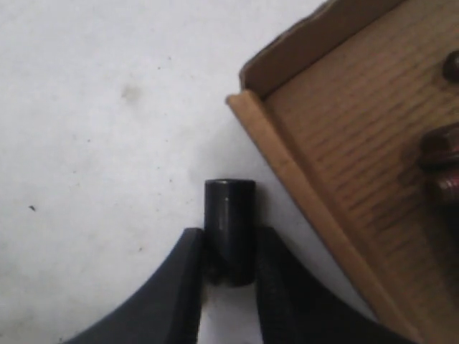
**The short black sleeve at (x=229, y=215) width (mm)?**
17 millimeters

**Need to know how long the short black sleeve at (x=229, y=215) is before moving on.
Options: 65 millimeters | 33 millimeters | 46 millimeters | 92 millimeters**
33 millimeters

**How far from the camera would you say the short black sleeve at (x=229, y=215) is?
Options: 111 millimeters | 79 millimeters**
111 millimeters

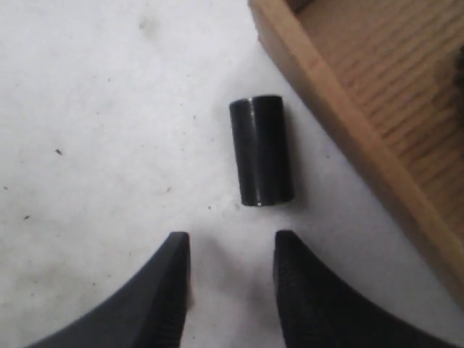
**The black sleeve at (x=261, y=151) width?
Options: 27 millimeters | 17 millimeters**
17 millimeters

**Need to know how long the black sleeve at (x=261, y=151) is before moving on.
Options: 74 millimeters | 34 millimeters | 161 millimeters**
34 millimeters

**How far from the camera would you say the desk at (x=102, y=108) is?
Options: 88 millimeters | 128 millimeters | 60 millimeters**
128 millimeters

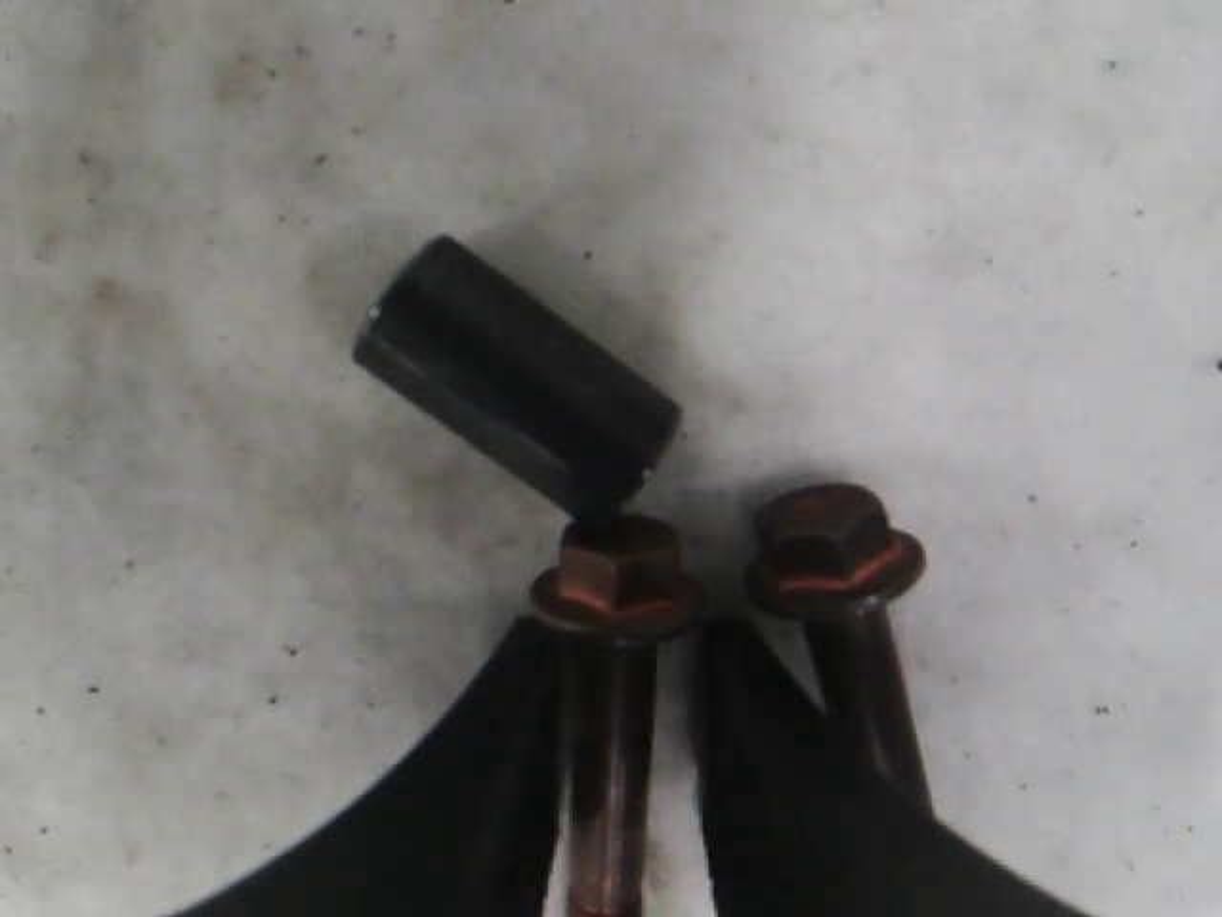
**How far from the camera would you say the black sleeve at (x=520, y=402) is?
Options: 20 millimeters | 34 millimeters | 58 millimeters | 101 millimeters**
101 millimeters

